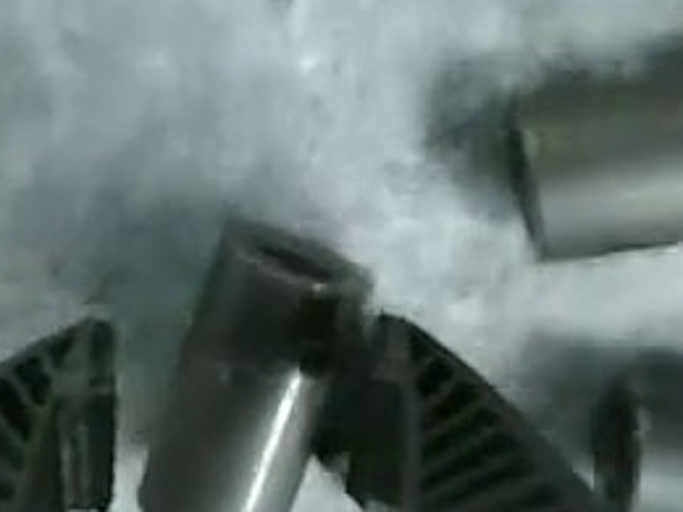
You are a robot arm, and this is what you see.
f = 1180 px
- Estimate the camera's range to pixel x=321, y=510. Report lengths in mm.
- About 148mm
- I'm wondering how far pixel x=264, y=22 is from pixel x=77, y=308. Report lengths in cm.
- About 4.2cm
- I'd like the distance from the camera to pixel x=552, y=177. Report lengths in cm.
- About 12.3cm
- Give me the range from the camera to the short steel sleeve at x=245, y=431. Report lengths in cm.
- About 12.5cm
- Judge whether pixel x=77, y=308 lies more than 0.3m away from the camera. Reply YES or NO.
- NO
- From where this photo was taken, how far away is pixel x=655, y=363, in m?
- About 0.142m
